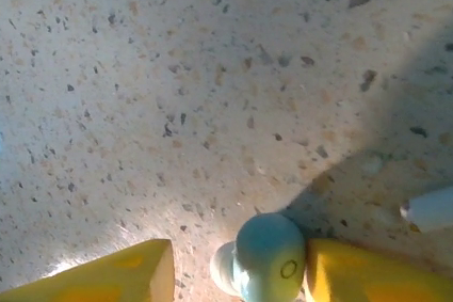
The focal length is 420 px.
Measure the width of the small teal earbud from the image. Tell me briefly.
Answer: About 2.1 centimetres, judging by the image.
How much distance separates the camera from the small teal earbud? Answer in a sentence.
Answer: The small teal earbud sits about 8.7 centimetres away.
